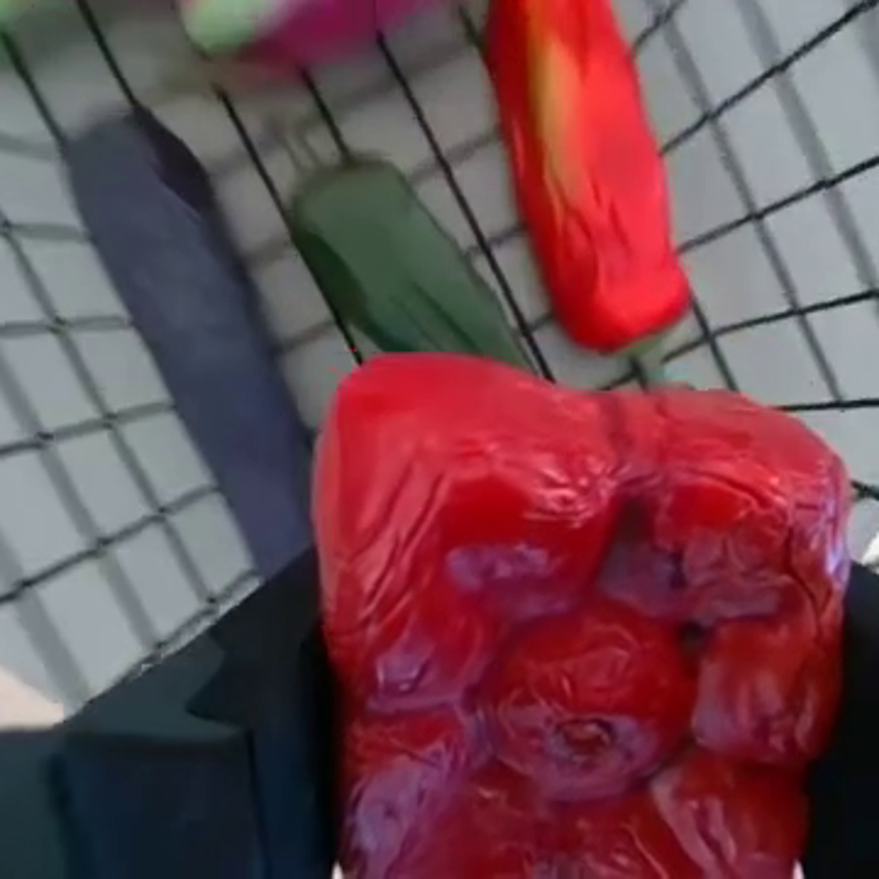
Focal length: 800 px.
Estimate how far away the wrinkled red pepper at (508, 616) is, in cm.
7.4
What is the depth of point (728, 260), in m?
0.248
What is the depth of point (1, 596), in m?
0.253
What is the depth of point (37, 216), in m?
0.243
